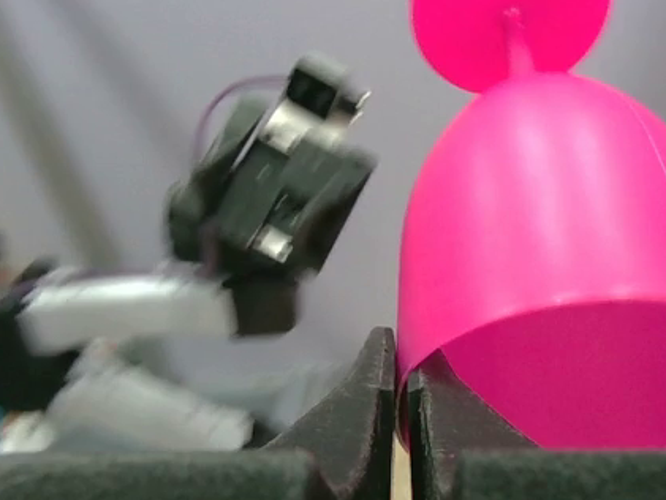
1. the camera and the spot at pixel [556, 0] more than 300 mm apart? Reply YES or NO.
NO
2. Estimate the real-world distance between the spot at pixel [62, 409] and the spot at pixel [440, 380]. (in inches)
23.6
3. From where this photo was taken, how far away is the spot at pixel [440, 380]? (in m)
0.103
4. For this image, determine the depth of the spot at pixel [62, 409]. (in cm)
62.0
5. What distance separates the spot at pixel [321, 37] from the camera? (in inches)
29.6
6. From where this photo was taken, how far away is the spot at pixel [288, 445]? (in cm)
8.1
